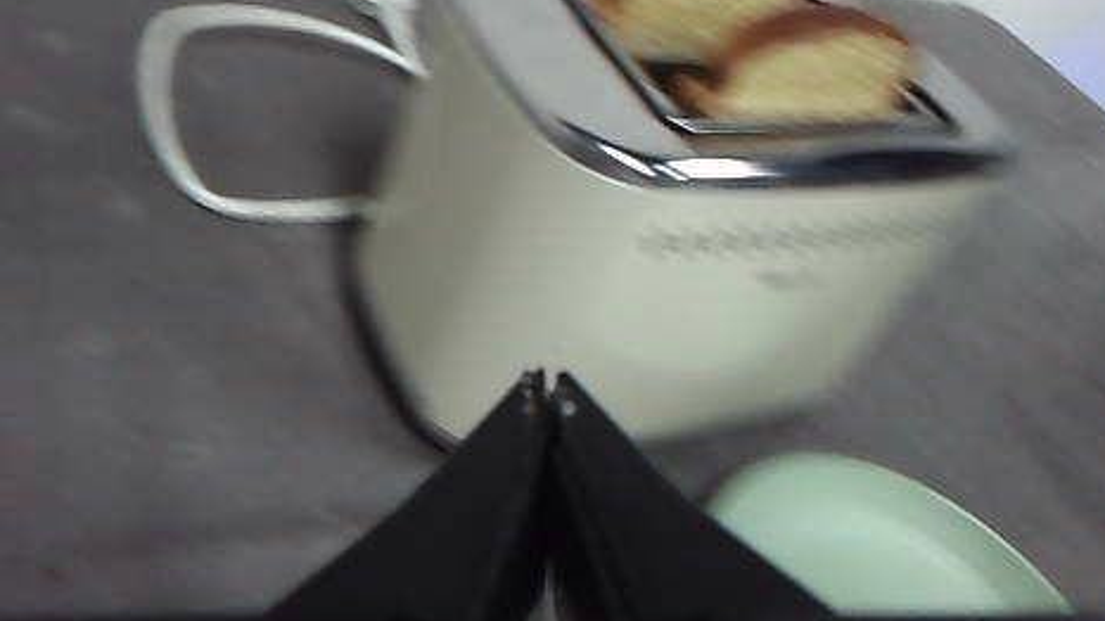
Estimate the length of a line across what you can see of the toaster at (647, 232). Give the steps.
True size: about 24.5 cm
Edge pixels: (383, 168), (903, 295)
Size in the image = sqrt((903 - 383)^2 + (295 - 168)^2) = 535 px
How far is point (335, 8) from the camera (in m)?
0.741
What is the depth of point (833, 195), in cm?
41.0
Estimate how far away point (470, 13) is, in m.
0.410
